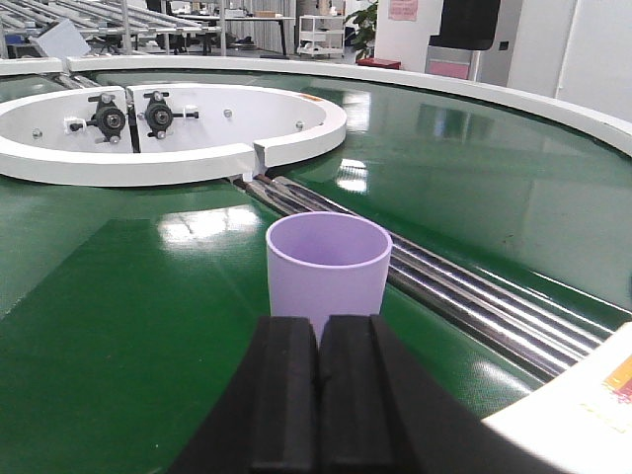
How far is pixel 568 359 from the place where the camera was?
1.208ft

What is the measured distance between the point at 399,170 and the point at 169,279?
423 mm

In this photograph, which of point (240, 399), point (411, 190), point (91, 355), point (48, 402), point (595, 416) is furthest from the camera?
point (411, 190)

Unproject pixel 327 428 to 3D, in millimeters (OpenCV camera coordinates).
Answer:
(2, 34, 81)

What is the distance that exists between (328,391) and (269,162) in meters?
0.626

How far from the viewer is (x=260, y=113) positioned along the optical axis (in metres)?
1.129

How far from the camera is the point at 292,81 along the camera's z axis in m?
1.492

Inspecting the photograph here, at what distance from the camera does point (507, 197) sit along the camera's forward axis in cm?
65.7

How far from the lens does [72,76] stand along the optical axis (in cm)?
142.3

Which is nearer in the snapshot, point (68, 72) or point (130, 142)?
point (130, 142)

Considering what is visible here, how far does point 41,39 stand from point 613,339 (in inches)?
78.84

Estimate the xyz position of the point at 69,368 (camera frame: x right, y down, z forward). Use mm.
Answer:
(-165, 101, 332)

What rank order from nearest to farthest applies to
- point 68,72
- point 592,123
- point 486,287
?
point 486,287
point 592,123
point 68,72

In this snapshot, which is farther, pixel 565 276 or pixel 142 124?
pixel 142 124

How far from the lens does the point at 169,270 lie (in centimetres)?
45.2

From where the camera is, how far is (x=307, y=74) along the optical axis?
1.612 metres

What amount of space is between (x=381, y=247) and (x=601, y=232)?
0.380 metres

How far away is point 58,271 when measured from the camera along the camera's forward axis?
443mm

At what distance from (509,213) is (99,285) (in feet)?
1.527

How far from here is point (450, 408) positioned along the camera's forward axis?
8.0 cm

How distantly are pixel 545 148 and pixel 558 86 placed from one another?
2.699 metres

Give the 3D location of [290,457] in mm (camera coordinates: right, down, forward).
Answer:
(-4, 35, 71)

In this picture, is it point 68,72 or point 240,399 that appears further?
point 68,72
